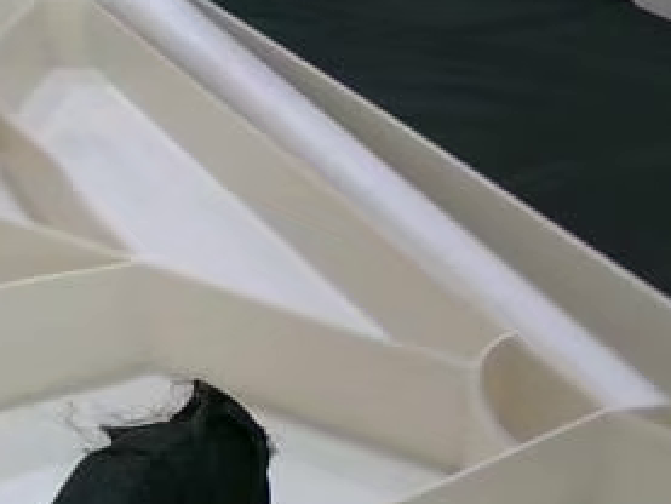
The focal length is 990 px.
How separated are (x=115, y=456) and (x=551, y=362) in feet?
0.569

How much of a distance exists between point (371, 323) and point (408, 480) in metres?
0.068

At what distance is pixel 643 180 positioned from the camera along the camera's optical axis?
16.53 inches

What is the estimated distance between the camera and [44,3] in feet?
1.466

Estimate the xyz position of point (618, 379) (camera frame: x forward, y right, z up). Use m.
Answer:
(0.239, 0.071, -0.032)

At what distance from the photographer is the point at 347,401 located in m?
0.246

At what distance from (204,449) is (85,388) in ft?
0.608

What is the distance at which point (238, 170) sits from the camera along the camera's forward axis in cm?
34.8

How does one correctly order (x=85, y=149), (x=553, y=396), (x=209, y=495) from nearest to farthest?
1. (x=209, y=495)
2. (x=553, y=396)
3. (x=85, y=149)

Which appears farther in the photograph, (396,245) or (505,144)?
(505,144)

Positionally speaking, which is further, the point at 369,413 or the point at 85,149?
the point at 85,149

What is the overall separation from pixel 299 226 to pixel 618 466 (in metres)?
0.138

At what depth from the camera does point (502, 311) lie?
256 millimetres

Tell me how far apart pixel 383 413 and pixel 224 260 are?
9.2cm

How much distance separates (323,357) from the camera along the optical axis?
24.8cm

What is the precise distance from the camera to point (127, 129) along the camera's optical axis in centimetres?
39.3

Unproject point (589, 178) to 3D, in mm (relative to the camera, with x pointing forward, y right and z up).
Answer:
(417, 110, 32)

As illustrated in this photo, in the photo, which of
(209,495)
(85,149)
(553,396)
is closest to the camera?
(209,495)

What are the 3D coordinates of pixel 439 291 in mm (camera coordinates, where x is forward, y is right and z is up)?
(269, 29, -11)

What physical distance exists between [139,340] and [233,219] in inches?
2.97

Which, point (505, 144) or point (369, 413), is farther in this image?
point (505, 144)

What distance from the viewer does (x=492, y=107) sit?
1.581 ft

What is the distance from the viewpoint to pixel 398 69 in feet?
1.704
